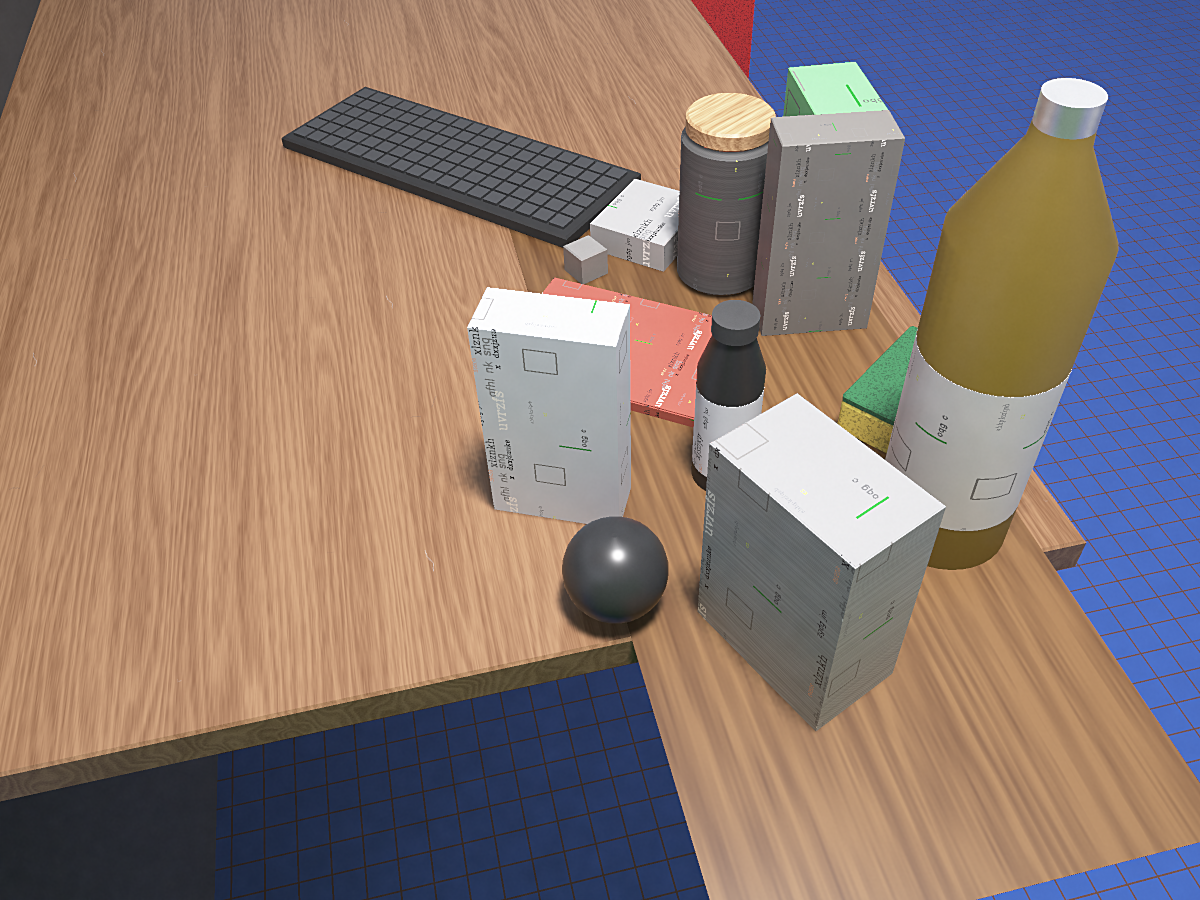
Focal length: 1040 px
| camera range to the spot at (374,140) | 106.5 centimeters. |
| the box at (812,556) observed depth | 52.3 centimeters. |
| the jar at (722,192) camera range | 81.8 centimeters. |
